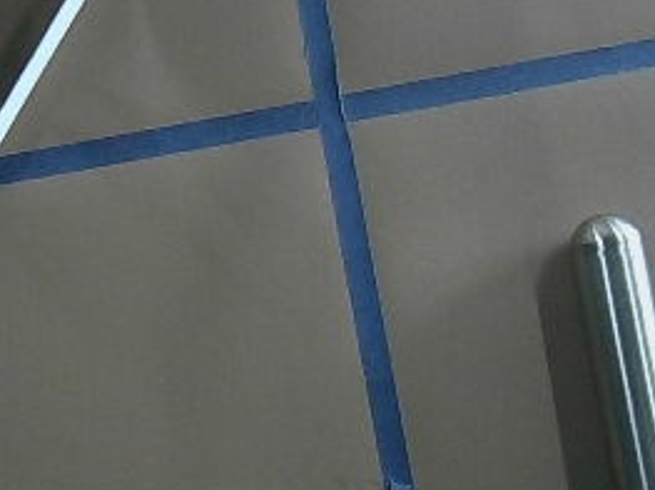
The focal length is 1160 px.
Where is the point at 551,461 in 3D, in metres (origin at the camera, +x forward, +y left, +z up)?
(0.398, -0.077, -0.074)

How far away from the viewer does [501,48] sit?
0.40m

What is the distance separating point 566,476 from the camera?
398mm

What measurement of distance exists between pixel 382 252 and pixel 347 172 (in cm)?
3.0

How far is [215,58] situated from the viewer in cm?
40.1

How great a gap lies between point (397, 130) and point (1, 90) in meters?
0.14

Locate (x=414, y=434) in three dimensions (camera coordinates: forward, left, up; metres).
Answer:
(0.398, -0.030, -0.065)

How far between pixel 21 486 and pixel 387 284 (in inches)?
5.65

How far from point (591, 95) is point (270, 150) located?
0.369 feet

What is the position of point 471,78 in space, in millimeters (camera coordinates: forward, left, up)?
(401, -50, 58)

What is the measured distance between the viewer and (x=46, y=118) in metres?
0.40

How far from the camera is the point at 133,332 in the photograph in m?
0.40

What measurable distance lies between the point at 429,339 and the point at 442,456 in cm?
4.0

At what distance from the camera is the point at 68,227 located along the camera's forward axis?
40.0cm

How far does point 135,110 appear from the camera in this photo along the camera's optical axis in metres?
0.40

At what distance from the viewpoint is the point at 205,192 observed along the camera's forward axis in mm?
400

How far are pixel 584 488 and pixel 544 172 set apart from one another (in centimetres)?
10.9

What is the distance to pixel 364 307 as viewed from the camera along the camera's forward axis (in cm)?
39.9
